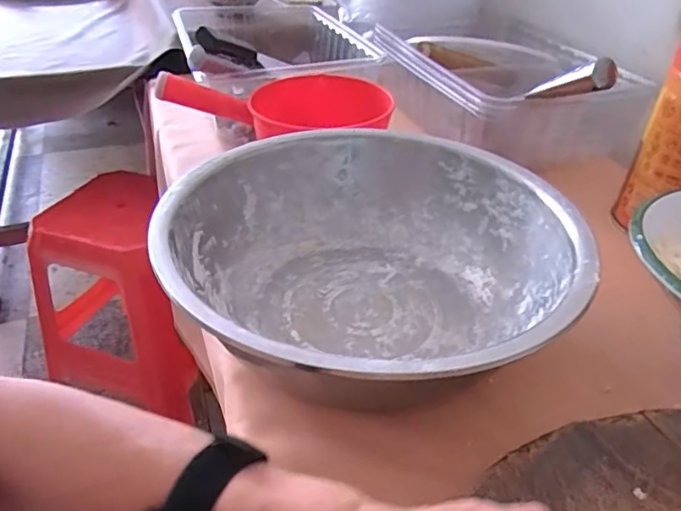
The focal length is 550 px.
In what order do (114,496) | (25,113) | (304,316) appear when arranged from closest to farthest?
(114,496)
(304,316)
(25,113)

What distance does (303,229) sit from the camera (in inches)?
23.66

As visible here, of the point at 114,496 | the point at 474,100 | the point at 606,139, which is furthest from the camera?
the point at 606,139

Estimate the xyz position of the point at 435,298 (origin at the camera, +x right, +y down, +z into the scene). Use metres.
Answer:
(0.090, 0.041, 0.534)

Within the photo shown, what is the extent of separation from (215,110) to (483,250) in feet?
1.197

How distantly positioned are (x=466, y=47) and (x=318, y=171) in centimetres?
37.9

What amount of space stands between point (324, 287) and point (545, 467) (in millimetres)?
262

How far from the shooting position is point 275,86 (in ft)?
2.427

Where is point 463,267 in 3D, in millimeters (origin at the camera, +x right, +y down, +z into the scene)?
(124, 12, 566)

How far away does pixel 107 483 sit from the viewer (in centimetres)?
23.6

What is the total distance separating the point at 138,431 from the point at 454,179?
421mm

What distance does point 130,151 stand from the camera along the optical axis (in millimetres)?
2390

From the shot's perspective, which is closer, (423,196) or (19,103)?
(423,196)

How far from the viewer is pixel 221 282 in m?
0.511

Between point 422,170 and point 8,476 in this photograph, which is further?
point 422,170

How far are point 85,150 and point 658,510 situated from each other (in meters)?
2.481

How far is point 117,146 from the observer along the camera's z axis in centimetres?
238.3

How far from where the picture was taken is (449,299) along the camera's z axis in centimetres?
53.4

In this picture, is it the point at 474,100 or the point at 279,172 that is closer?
the point at 279,172

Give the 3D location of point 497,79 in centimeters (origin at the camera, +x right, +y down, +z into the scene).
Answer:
(24.3, -27.3, 86.8)

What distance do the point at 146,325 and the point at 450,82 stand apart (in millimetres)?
737

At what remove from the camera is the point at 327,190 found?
606 millimetres

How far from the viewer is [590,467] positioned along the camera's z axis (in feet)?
1.131
